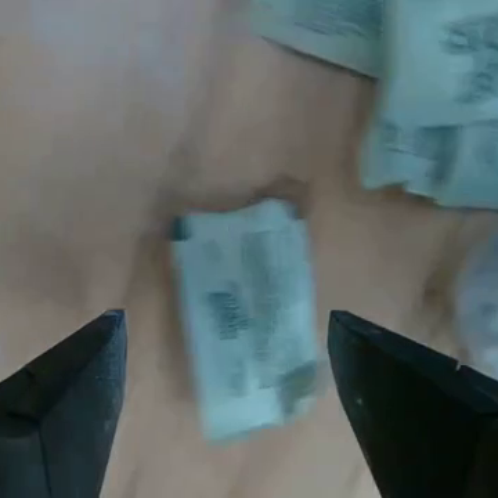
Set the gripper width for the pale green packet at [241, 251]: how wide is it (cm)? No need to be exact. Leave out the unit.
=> 4
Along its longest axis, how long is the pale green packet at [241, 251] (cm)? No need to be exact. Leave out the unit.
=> 6
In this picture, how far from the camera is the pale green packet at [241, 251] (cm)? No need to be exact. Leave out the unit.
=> 12
